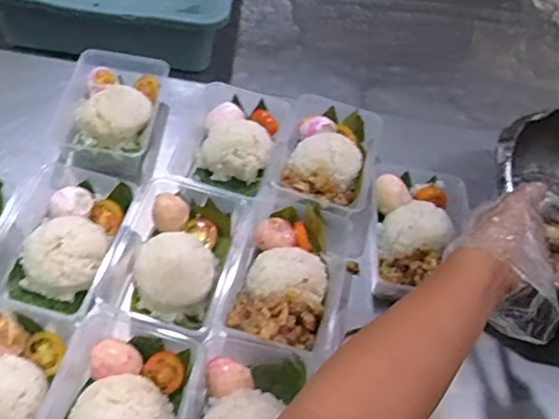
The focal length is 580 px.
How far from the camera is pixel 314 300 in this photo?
2.004 ft

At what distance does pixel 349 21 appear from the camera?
44.12 inches

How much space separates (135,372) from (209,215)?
0.658 ft

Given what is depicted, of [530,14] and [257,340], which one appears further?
[530,14]

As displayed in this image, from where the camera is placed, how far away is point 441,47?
111.2cm

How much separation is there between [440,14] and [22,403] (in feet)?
3.429

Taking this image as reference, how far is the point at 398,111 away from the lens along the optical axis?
99.9 centimetres

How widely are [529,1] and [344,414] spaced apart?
3.814ft

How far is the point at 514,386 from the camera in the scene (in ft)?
2.086

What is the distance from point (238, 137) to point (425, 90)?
46.6 centimetres

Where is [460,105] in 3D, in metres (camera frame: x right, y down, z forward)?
(0.322, -0.186, 1.033)

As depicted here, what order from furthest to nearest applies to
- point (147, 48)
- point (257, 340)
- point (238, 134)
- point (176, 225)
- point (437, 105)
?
1. point (437, 105)
2. point (147, 48)
3. point (238, 134)
4. point (176, 225)
5. point (257, 340)

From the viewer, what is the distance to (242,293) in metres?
0.631

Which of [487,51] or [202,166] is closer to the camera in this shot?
[202,166]

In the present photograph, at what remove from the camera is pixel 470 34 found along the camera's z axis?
1.157 meters

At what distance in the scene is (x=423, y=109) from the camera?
3.304 feet

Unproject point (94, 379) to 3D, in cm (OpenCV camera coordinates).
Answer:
(-17.4, 15.9, 54.6)

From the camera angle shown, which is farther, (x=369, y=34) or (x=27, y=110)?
(x=369, y=34)

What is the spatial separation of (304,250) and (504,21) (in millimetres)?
818

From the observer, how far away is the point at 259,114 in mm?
766

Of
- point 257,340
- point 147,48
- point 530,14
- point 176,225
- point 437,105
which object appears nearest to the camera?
point 257,340

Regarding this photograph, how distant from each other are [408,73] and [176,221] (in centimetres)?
59.2

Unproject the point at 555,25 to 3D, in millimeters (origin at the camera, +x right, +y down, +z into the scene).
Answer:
(587, -392, 1226)
